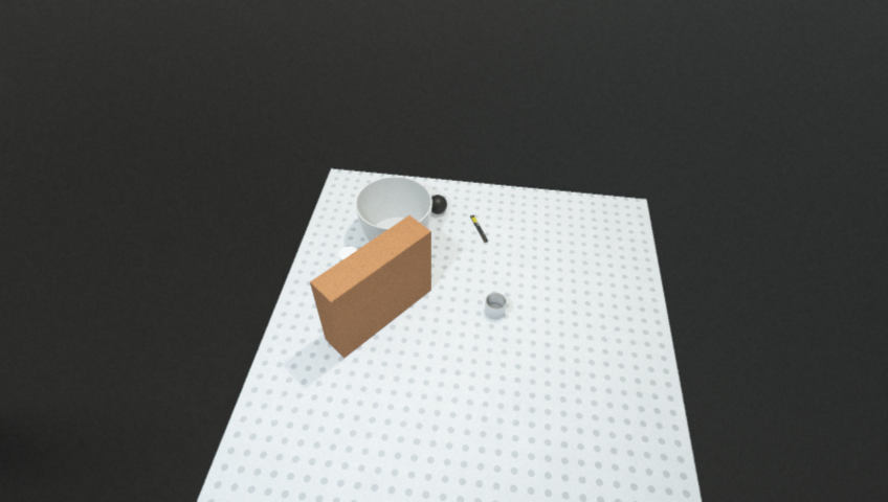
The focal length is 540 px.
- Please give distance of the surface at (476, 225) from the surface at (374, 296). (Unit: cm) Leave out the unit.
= 32.1
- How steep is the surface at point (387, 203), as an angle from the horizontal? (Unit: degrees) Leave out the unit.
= 76
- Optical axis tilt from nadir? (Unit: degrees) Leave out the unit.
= 41
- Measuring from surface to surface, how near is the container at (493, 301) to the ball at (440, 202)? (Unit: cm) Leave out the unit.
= 22.9
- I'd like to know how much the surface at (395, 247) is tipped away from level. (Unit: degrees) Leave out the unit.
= 1
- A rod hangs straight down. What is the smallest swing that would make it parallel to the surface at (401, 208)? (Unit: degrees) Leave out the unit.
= 17
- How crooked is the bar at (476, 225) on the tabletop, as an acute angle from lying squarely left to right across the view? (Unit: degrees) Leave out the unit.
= 70
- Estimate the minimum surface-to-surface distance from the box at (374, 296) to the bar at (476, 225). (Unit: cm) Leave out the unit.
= 15.6
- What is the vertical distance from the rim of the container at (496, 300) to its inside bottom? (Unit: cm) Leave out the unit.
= 2.6
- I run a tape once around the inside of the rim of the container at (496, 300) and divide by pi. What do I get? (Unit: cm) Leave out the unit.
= 3.3
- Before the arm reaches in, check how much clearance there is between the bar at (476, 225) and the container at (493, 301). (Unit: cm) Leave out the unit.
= 14.3
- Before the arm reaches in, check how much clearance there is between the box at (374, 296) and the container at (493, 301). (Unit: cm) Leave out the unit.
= 10.1
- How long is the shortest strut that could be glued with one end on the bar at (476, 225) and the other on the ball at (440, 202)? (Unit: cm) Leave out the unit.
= 5.0
